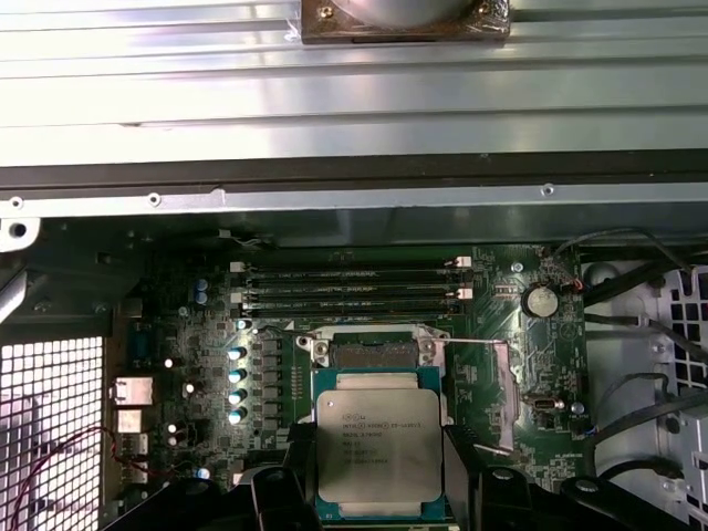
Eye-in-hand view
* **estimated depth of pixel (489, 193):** 15 cm
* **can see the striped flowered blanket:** No
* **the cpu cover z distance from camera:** 23 cm
